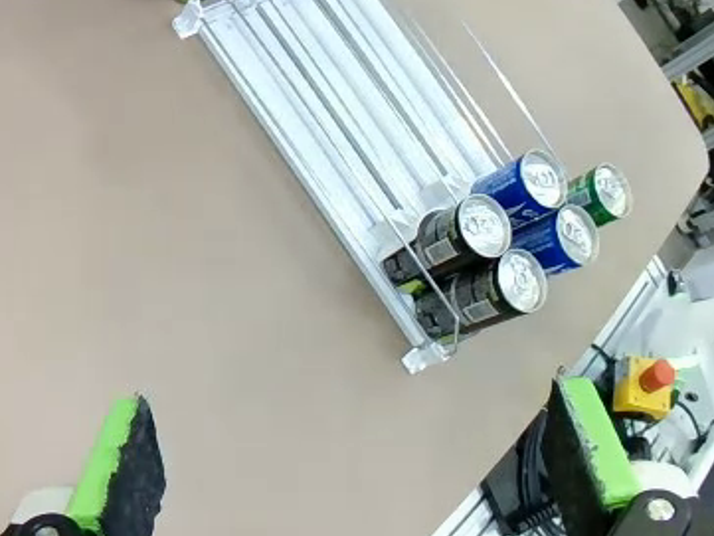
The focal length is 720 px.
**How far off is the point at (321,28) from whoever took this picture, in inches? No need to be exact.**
27 in

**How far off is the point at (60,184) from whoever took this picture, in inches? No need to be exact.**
20 in

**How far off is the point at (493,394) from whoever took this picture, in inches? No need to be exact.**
27 in

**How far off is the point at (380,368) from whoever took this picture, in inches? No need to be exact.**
24 in

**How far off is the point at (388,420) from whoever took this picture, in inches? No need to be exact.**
24 in

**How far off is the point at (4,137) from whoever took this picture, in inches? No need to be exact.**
19 in

